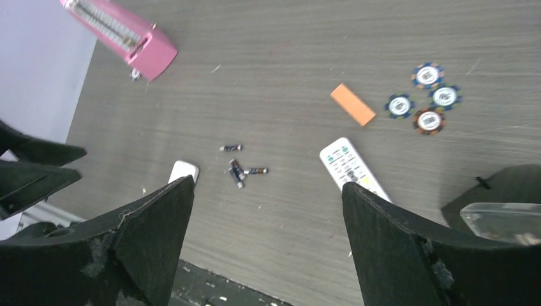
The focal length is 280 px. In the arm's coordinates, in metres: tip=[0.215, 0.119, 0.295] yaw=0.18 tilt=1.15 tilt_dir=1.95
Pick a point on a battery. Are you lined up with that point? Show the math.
Battery: pixel (254, 170)
Spot straight below the gripper: (350, 205)
Offset right in the picture ≈ -0.155 m
Offset up in the picture ≈ 0.061 m
Picture right, in the arm's axes = (cos(yaw), sin(yaw)) = (cos(0.18), sin(0.18)) = (0.984, 0.179)
Picture up, in the arm's axes = (-sin(yaw), cos(yaw)) = (-0.179, 0.984)
Move = offset right · picture right + offset up · picture up = -0.155 · (0.984, 0.179) + 0.061 · (-0.179, 0.984) = (-0.163, 0.032) m
Target = tip + move = (0.215, 0.119) + (-0.163, 0.032) = (0.052, 0.151) m
Distance to move = √((-0.163)² + 0.032²) = 0.166 m
Lined up (within 0.02 m)? 0.166 ≥ 0.02, so no
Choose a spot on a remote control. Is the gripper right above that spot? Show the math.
Remote control: pixel (344, 164)
Spot straight below the gripper: (350, 205)
Offset right in the picture ≈ -0.001 m
Offset up in the picture ≈ 0.058 m
Picture right, in the arm's axes = (cos(yaw), sin(yaw)) = (cos(0.18), sin(0.18)) = (0.984, 0.179)
Picture up, in the arm's axes = (-sin(yaw), cos(yaw)) = (-0.179, 0.984)
Move = offset right · picture right + offset up · picture up = -0.001 · (0.984, 0.179) + 0.058 · (-0.179, 0.984) = (-0.011, 0.057) m
Target = tip + move = (0.215, 0.119) + (-0.011, 0.057) = (0.204, 0.176) m
Distance to move = √((-0.011)² + 0.057²) = 0.058 m
Lined up (within 0.02 m)? 0.058 ≥ 0.02, so no
